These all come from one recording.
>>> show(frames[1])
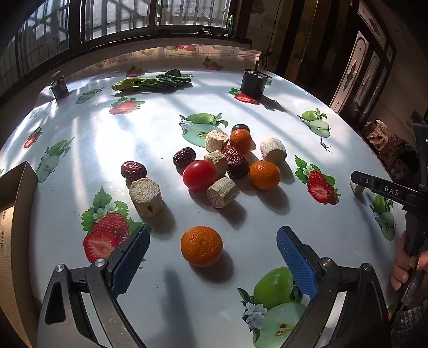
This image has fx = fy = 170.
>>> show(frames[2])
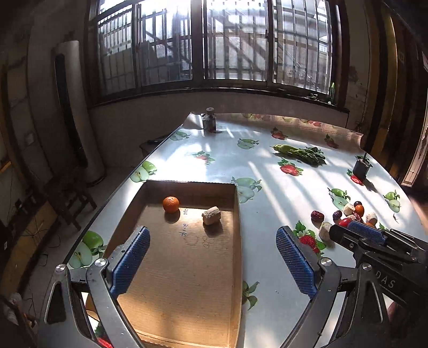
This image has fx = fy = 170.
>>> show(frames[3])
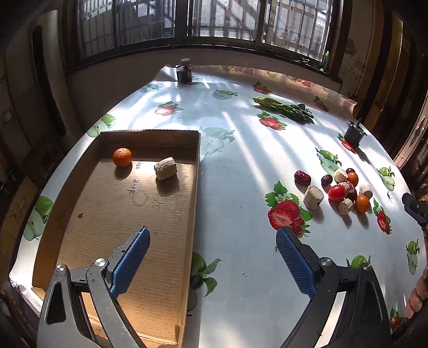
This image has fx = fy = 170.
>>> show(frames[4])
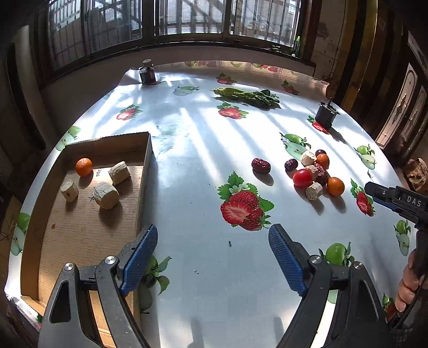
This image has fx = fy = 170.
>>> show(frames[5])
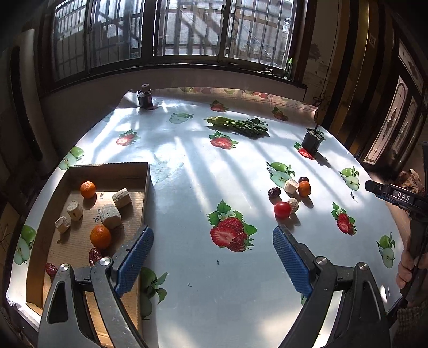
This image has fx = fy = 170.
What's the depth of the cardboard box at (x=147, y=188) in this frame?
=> 26 cm
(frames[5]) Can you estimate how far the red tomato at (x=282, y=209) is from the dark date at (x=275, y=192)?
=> 5 cm
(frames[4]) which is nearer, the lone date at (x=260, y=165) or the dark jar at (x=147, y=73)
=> the lone date
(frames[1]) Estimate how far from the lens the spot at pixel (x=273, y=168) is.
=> 17 cm
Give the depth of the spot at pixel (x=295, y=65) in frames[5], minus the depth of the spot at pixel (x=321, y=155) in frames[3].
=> 71 cm
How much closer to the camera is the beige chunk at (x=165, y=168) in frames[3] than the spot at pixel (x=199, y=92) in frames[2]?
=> 100 cm
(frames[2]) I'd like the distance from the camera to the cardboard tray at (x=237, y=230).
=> 26 cm
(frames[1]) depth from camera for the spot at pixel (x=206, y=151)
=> 21 cm
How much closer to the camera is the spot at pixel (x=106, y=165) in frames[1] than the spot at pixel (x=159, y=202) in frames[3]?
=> 4 cm
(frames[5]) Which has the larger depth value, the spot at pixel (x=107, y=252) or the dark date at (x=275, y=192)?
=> the dark date at (x=275, y=192)
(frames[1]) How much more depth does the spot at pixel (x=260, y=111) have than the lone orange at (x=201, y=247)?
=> 19 cm
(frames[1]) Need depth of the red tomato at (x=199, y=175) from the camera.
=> 16 cm
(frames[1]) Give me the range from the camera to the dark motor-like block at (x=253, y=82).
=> 32 cm
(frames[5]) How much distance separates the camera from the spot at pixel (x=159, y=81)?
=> 108 cm
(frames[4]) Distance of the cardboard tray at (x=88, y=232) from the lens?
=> 17 cm
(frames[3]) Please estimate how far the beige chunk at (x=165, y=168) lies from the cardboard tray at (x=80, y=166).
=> 16 cm
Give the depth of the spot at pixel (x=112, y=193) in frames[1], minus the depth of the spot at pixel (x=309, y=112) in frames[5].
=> -48 cm
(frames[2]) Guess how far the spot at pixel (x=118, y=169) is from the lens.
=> 184 cm
